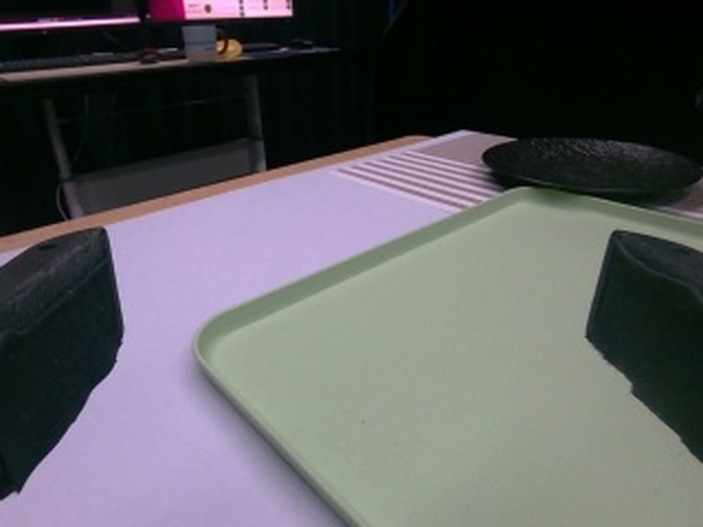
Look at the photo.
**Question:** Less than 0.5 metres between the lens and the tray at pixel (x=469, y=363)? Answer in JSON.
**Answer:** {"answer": true}

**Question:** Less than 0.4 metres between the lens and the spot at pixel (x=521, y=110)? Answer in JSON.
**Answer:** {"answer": false}

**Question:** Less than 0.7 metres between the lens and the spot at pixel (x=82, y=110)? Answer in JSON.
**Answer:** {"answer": false}

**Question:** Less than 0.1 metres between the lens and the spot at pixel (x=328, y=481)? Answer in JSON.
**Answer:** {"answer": false}

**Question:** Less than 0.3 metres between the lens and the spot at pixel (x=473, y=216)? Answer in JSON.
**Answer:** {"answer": false}

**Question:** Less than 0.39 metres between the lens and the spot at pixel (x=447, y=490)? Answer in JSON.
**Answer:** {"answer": true}

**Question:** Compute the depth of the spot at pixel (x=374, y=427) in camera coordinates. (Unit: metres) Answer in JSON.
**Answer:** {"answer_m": 0.222}

